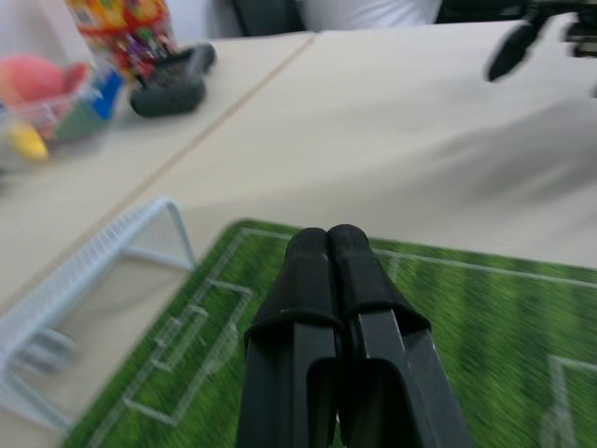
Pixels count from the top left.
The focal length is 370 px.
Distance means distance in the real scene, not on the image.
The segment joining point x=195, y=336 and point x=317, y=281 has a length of 0.15 m.
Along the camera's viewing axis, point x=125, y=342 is 0.20 m out.
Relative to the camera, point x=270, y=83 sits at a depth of 0.51 m.
